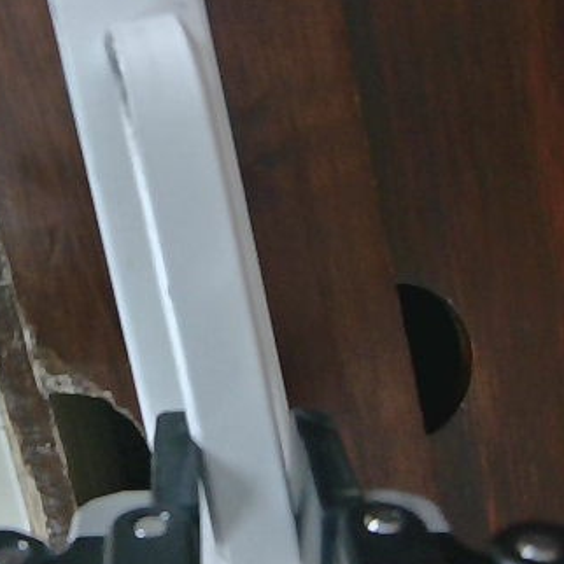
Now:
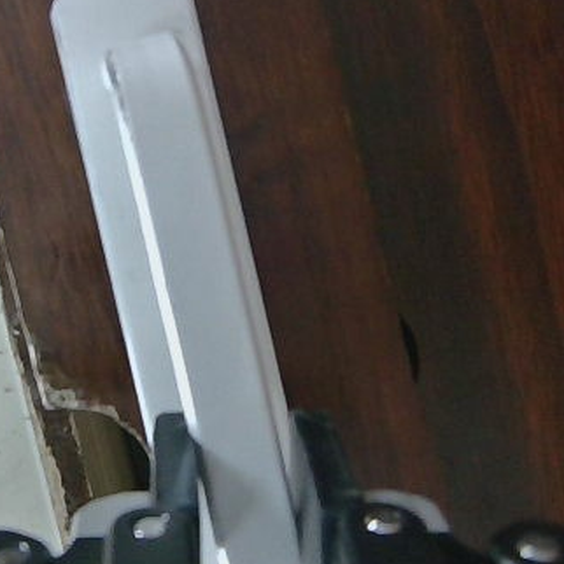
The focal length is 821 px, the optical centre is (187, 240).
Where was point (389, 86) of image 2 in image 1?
[456, 26]
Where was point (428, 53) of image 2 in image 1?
out of view
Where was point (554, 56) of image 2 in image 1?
out of view
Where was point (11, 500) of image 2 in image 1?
out of view
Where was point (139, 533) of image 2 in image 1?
on the gripper
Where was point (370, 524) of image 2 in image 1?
on the gripper
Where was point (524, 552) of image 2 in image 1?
on the gripper
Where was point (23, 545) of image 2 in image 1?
on the gripper
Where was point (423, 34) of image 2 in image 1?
out of view
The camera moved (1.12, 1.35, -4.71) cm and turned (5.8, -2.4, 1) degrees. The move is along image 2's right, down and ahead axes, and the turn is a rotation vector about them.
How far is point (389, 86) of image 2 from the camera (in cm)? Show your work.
Match in image 1: (456, 26)
Lens distortion: small
Corrected for the turn = (456, 26) rotated by (-5.8, 2.4, -1) degrees = (485, 105)
Parallax in x = 485 - 389 = 96 px
Pixels from centre = 485 - 187 = 298 px
Depth = (focal length * move right - pixels from centre * move ahead) / parallax = (821 * 1.12 - 298 * (-4.71)) / 96 = (919.52 - (-1403.58)) / 96 = 2323.1 / 96 = 24.2 cm
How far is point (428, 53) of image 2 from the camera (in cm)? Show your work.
Match in image 1: out of view, so can't triangulate
Estimated depth: about 24.3 cm
